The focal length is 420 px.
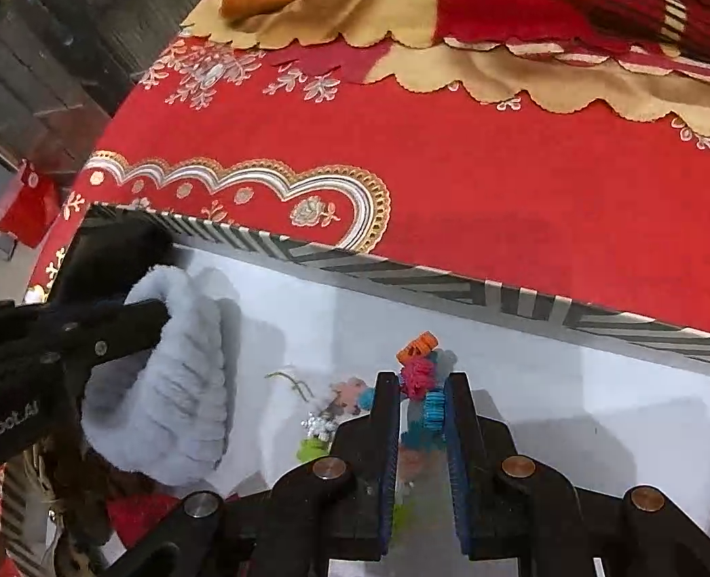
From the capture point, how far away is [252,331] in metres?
0.176

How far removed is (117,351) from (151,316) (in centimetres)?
2.0

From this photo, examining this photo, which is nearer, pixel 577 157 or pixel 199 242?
pixel 577 157

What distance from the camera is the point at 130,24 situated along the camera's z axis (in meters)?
0.671

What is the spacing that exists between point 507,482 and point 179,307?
123mm

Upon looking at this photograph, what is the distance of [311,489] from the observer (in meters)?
0.069

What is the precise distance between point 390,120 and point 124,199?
19.0 centimetres

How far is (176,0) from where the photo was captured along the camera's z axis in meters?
0.588

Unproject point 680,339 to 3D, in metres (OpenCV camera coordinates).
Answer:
(0.092, 0.015, 0.093)

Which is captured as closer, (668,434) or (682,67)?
(668,434)

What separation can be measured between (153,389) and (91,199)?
0.211m

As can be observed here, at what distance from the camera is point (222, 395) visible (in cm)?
15.5

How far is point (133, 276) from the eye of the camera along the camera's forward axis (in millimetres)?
181

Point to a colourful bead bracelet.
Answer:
[430,403]

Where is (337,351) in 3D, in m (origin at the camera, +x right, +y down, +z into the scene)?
(-0.007, 0.024, 0.160)

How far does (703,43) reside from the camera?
5.51 inches

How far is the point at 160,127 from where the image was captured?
10.84 inches

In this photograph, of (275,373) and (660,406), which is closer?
(660,406)
